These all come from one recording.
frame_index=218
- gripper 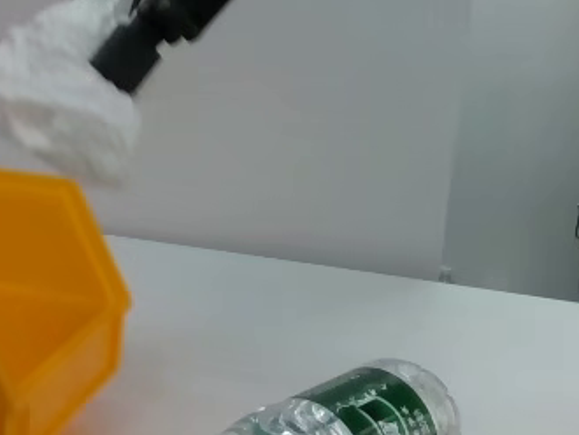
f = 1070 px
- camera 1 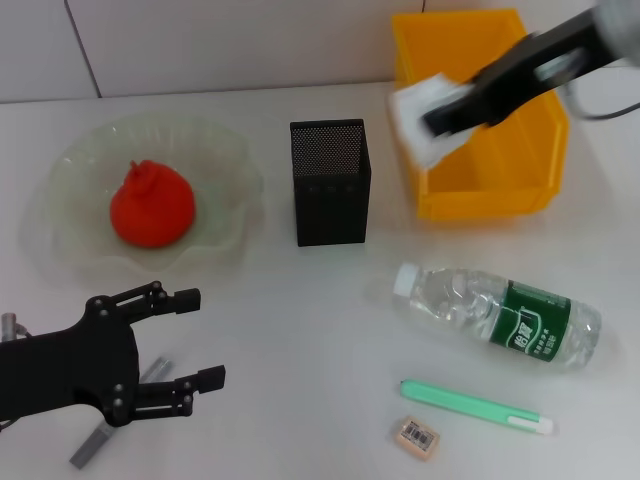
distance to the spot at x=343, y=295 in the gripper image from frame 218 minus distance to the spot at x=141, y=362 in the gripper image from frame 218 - 15.1 cm.
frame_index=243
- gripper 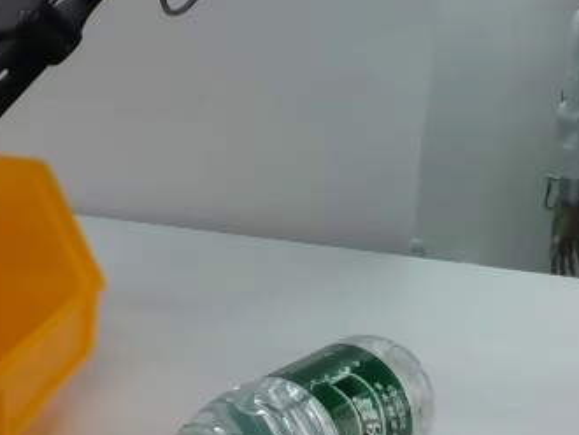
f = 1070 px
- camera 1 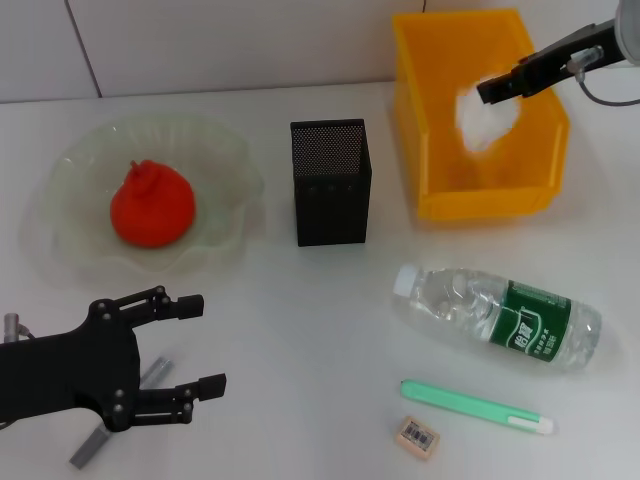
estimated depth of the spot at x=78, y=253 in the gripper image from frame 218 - 53.5 cm.
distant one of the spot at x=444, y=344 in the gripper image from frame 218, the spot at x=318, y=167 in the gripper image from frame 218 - The spot at x=318, y=167 in the gripper image from frame 218.
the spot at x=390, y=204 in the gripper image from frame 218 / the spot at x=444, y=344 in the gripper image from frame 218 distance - 17.4 cm.
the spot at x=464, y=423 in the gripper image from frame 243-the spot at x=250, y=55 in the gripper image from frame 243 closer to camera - The spot at x=464, y=423 in the gripper image from frame 243.
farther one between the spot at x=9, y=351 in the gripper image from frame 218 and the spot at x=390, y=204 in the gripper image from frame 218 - The spot at x=390, y=204 in the gripper image from frame 218.
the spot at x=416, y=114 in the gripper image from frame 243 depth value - 82.9 cm.
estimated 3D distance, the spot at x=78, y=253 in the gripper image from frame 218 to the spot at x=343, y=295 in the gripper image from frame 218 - 28.6 cm.
